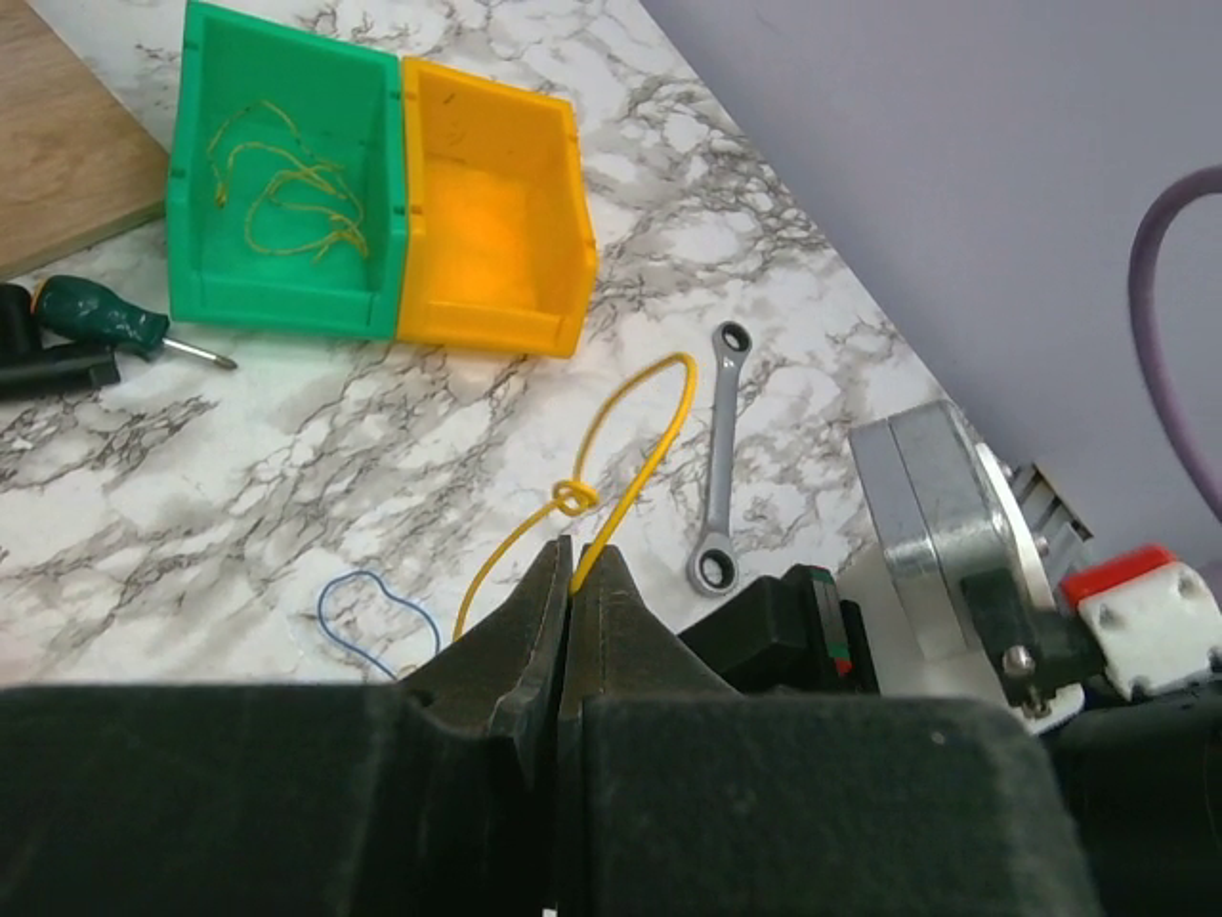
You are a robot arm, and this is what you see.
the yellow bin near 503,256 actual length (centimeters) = 18.3
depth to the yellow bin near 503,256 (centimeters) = 54.8
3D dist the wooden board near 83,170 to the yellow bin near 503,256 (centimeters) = 25.7
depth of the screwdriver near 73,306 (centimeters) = 38.4
